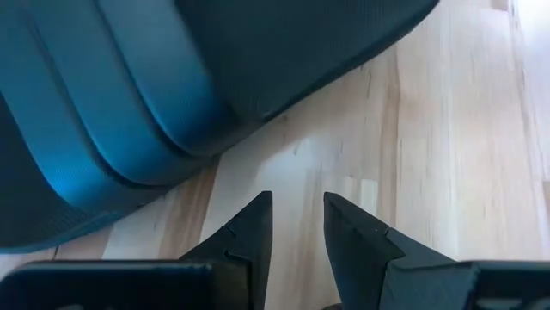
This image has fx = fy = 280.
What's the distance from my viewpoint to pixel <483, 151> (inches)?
6
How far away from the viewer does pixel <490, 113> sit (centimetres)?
17
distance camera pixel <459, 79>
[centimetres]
18
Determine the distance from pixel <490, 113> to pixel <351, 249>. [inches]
6
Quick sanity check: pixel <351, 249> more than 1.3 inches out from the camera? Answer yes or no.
yes
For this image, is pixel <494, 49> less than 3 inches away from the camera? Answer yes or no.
no
